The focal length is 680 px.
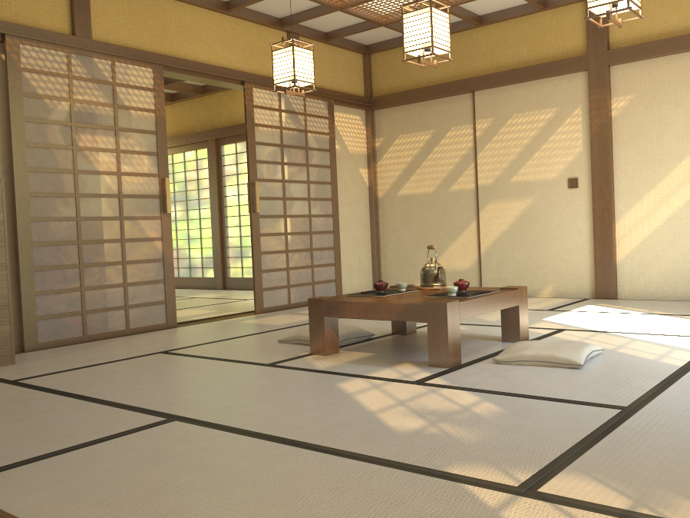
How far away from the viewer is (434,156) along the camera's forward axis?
25.5ft

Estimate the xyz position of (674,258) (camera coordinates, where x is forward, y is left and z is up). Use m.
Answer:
(6.17, -3.02, 0.00)

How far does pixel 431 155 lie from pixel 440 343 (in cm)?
449

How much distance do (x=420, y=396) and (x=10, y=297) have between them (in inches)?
112

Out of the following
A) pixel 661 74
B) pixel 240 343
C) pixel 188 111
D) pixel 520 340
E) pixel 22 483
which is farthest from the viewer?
pixel 188 111

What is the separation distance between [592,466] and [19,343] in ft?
14.2

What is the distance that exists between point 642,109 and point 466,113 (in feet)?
6.19

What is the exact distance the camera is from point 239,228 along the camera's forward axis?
9927 mm

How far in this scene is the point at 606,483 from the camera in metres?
1.92

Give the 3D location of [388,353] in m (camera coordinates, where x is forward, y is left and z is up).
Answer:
(4.15, -0.27, -0.57)

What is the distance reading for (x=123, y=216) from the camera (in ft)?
18.3

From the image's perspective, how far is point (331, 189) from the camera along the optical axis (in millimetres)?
7572

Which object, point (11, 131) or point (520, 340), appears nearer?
point (520, 340)

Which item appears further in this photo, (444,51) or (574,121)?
(574,121)

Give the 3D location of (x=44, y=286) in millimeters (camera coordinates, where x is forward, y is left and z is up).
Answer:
(5070, 2211, -201)

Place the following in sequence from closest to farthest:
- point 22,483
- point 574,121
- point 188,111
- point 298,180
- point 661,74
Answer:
point 22,483 < point 661,74 < point 574,121 < point 298,180 < point 188,111

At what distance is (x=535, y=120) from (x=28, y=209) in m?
4.80

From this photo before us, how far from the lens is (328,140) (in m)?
7.56

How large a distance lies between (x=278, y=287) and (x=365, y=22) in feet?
9.72

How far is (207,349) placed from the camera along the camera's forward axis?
4.65 m

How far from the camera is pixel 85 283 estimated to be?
17.4 feet

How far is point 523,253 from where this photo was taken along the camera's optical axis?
711cm

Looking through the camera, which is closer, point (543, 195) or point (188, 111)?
point (543, 195)
